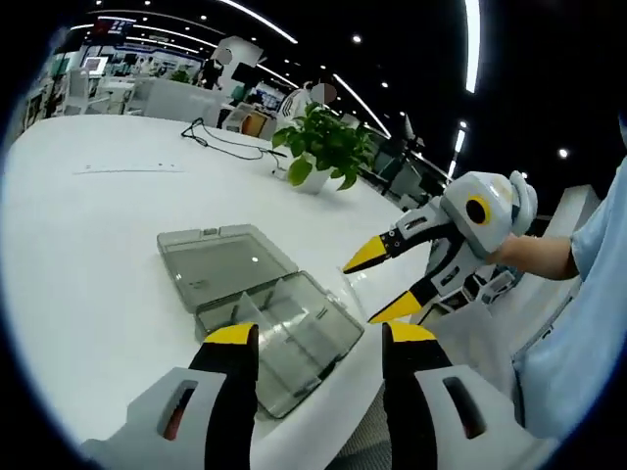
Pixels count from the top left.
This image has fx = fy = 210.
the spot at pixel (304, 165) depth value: 0.611 meters.
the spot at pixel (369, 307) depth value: 0.351 meters.
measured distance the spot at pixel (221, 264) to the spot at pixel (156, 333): 0.117 meters.
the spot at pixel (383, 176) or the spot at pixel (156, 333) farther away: The spot at pixel (383, 176).
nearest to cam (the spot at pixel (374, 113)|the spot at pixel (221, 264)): The spot at pixel (221, 264).
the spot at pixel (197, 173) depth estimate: 0.420 meters.
